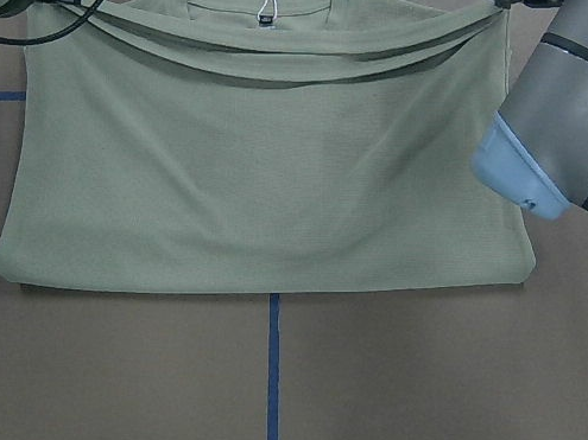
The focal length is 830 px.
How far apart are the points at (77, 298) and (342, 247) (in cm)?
26.6
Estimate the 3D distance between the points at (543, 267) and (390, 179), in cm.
17.5
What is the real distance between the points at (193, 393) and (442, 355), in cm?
24.1
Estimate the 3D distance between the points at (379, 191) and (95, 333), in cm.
31.5
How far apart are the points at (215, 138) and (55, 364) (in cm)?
27.5
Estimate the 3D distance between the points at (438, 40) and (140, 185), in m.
0.350
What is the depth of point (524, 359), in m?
0.799
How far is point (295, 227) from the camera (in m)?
0.832
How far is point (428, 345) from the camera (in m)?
0.806
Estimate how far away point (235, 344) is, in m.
0.803
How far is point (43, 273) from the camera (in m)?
0.809
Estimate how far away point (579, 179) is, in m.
0.552
